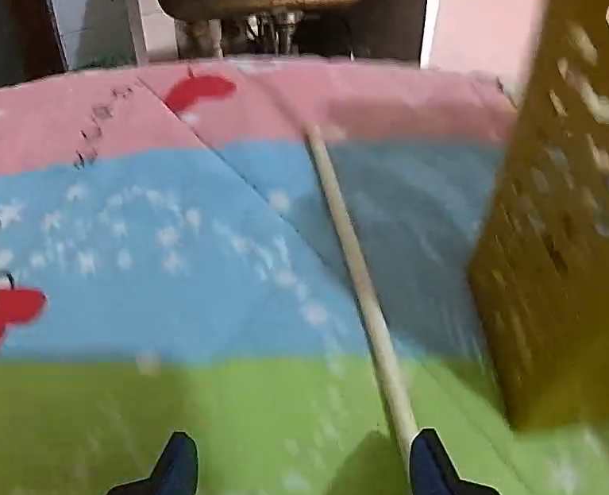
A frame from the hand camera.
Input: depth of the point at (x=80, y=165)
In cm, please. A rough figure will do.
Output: 22 centimeters
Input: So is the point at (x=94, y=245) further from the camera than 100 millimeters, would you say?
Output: Yes
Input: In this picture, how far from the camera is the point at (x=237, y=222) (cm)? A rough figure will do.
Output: 19 centimeters
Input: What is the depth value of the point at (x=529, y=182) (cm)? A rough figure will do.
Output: 14 centimeters
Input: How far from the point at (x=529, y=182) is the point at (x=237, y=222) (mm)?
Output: 108 millimeters
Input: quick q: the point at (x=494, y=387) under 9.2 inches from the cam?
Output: Yes
